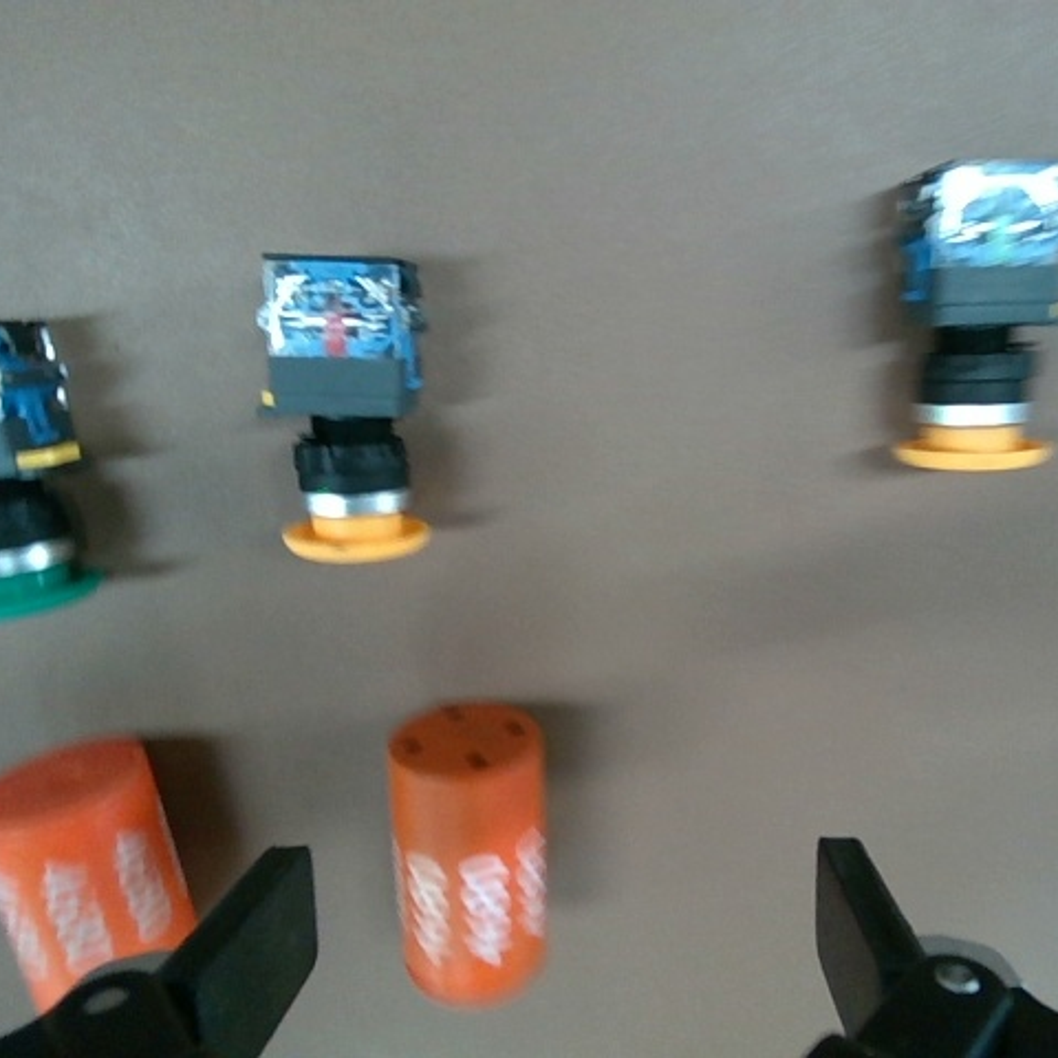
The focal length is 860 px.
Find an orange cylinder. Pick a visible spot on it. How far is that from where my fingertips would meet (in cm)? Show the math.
Where the fingertips would meet: pixel (570, 861), depth ≈ 16.4 cm
Orange cylinder: pixel (463, 761), depth ≈ 24.6 cm
Forward = object depth − fingertip depth = 24.6 − 16.4 = 8.2 cm
Right of the fingertips ≈ -3.6 cm
Down from the fingertips ≈ 0.2 cm
Straight-line distance = √(forward² + right² + down²) = √(8.2² + (-3.6)² + 0.2²) = 9.0 cm
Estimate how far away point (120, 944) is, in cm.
25.3
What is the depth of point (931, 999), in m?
0.101
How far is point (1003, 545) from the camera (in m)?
0.265
